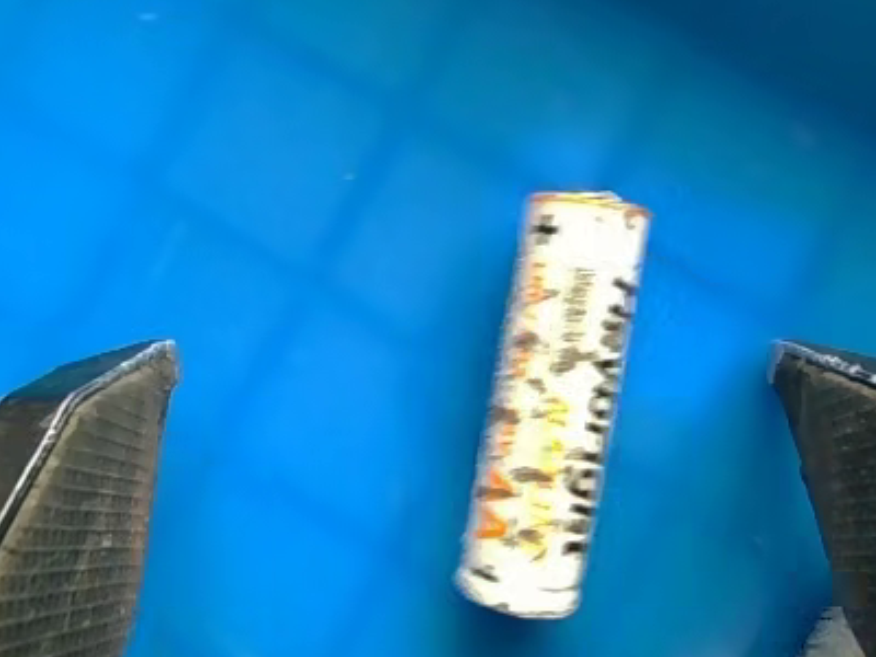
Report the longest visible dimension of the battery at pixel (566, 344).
4.9 centimetres
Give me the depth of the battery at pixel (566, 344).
9.9 centimetres
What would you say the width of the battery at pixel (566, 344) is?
1.4 centimetres
